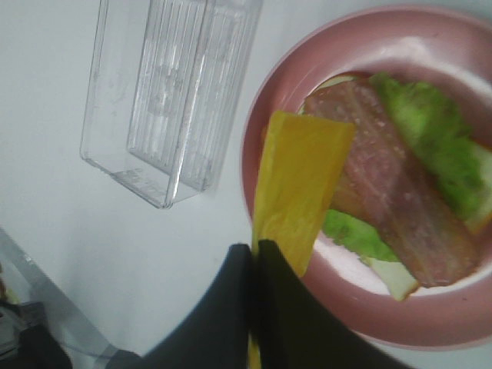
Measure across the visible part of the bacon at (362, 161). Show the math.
True size ≈ 14.0 cm
Opposite edges: (315, 90), (444, 284)
Size in the image = sqrt((444 - 315)^2 + (284 - 90)^2) = 233 px
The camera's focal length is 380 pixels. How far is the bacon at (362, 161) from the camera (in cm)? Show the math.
Distance = focal length * true size / size in the image = 380 * 14.0 / 233 = 22.8 cm
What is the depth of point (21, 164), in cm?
57.3
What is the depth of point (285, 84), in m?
0.283
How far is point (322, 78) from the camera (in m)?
0.276
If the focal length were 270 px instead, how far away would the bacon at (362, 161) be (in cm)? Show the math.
Distance = focal length * true size / size in the image = 270 * 14.0 / 233 = 16.2 cm
